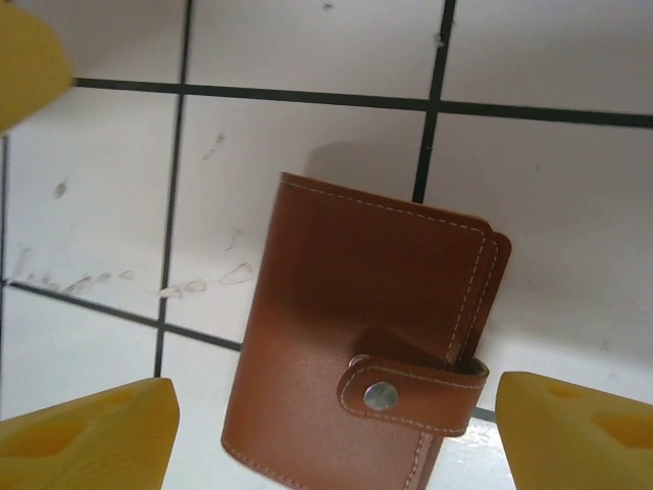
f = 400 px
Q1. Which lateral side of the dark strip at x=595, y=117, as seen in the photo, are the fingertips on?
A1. left

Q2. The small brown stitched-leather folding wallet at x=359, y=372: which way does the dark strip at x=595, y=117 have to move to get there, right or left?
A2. left

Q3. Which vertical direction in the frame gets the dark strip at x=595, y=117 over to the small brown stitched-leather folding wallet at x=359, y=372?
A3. down

